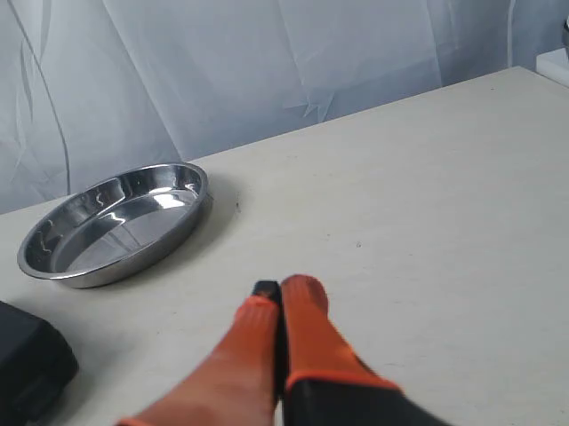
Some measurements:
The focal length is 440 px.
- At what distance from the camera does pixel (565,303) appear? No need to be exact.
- 30 cm
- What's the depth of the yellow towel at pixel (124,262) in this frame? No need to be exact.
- There isn't a yellow towel in this view.
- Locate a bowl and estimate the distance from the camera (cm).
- (115,221), 60 cm
